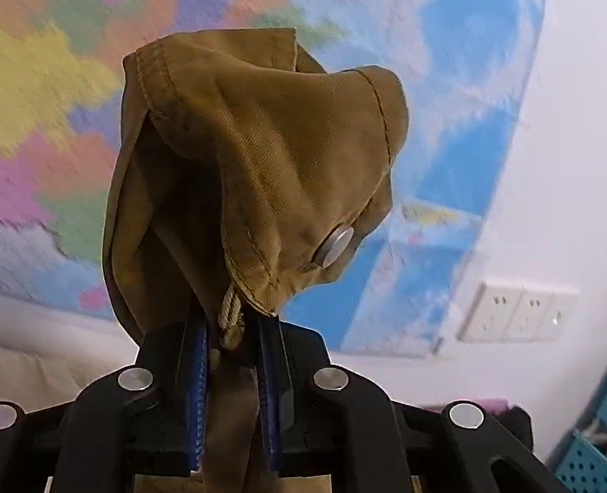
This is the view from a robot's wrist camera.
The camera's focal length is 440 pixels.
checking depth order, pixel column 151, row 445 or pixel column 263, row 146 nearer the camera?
pixel column 151, row 445
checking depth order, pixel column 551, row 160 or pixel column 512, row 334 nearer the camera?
pixel column 551, row 160
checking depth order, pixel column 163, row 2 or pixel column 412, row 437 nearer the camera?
pixel column 412, row 437
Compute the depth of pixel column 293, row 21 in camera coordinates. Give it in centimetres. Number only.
33.9
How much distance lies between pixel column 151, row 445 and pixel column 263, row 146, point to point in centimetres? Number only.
6.0
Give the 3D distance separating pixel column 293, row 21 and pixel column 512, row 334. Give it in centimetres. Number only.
53.4
